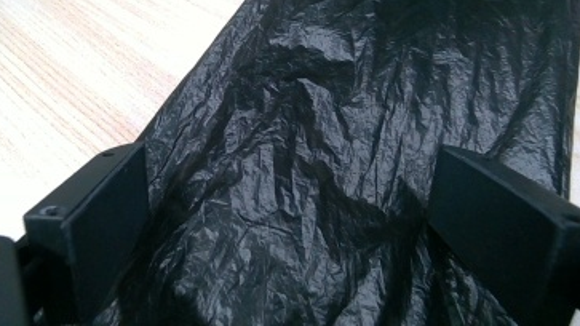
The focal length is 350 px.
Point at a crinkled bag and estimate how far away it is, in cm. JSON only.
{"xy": [331, 127], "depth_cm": 11.5}
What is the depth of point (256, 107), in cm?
11.9
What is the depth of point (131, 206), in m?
0.08
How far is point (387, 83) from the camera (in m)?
0.12
